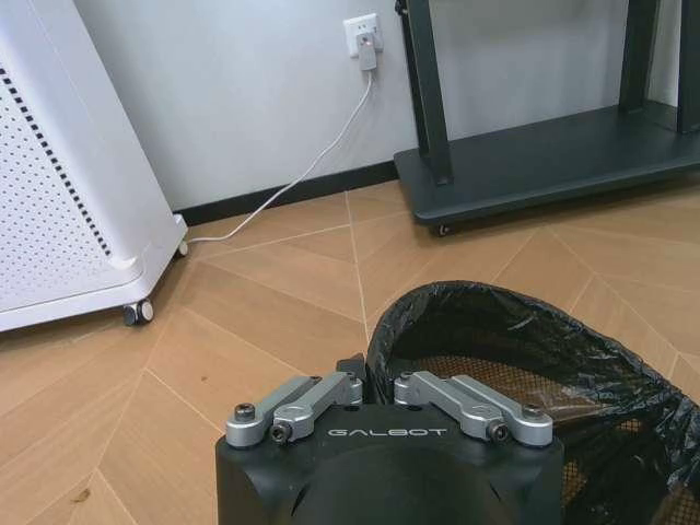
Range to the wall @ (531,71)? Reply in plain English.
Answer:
Roughly 1.144 m.
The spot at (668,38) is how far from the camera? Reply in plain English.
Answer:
Roughly 1.015 m from the viewpoint.
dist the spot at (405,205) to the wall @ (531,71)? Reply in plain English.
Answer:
Somewhere around 0.502 m.
